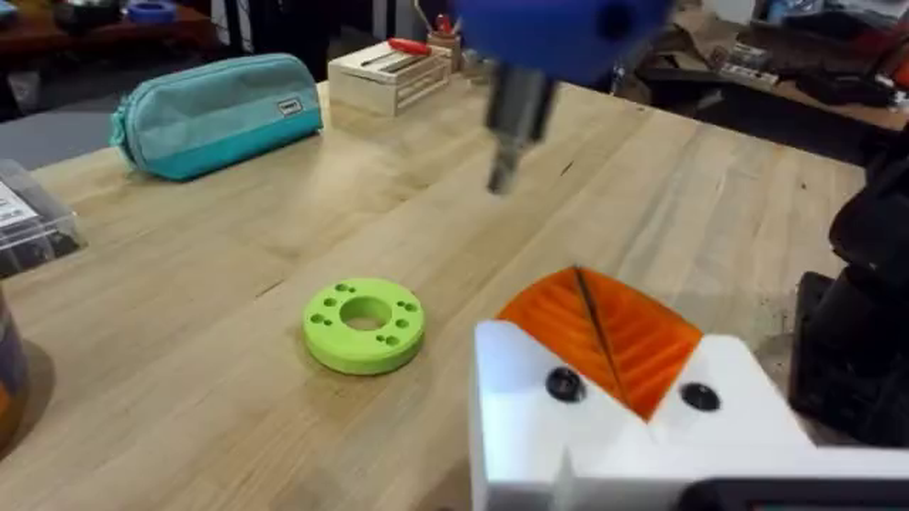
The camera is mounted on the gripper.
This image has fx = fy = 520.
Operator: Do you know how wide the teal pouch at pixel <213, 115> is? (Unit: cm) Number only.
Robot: 10.1
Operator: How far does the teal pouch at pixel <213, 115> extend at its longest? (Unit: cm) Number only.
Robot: 22.1
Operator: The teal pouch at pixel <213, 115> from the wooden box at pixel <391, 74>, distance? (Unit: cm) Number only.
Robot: 24.3
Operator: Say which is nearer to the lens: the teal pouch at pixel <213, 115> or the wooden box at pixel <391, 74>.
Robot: teal pouch
